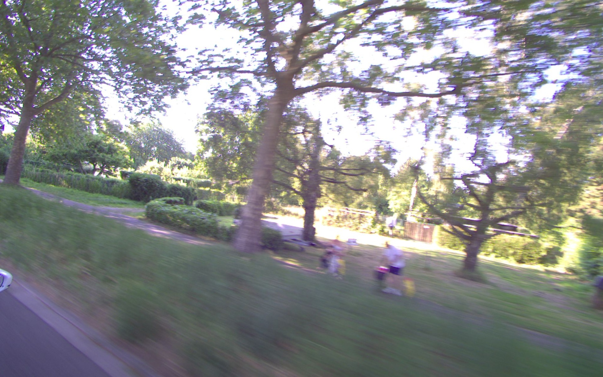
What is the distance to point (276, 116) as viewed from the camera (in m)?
7.23

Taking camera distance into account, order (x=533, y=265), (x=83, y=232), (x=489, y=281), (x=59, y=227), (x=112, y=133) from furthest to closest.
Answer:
1. (x=533, y=265)
2. (x=112, y=133)
3. (x=489, y=281)
4. (x=83, y=232)
5. (x=59, y=227)

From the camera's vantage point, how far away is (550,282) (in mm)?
15755

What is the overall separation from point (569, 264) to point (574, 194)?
13.2 m

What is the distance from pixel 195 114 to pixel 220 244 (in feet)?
19.1

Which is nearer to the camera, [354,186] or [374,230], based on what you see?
[354,186]

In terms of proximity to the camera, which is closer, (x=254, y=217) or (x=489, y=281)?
(x=254, y=217)

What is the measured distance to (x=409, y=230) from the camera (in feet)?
81.9

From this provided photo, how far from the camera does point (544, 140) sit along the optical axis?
279 inches

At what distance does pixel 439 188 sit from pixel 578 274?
10.7m

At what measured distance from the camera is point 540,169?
10948 mm

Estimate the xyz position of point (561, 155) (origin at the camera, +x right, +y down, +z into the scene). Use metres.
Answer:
(7.07, -1.09, 8.49)

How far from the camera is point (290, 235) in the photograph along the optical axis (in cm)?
1511

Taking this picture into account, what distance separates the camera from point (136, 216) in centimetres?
1858

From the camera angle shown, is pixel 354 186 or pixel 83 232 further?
pixel 354 186

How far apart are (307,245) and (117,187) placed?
77.0 ft

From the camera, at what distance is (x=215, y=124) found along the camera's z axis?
13.4 meters

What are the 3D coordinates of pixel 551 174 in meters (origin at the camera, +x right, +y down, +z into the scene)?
(7.57, -0.64, 9.42)

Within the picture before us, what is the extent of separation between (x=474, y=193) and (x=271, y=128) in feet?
33.8

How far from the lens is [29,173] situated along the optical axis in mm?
36352

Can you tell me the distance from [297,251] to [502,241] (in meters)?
14.8

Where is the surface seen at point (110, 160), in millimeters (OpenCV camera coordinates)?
(-22743, -4113, 36551)

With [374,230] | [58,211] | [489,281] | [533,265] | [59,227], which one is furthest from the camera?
[374,230]
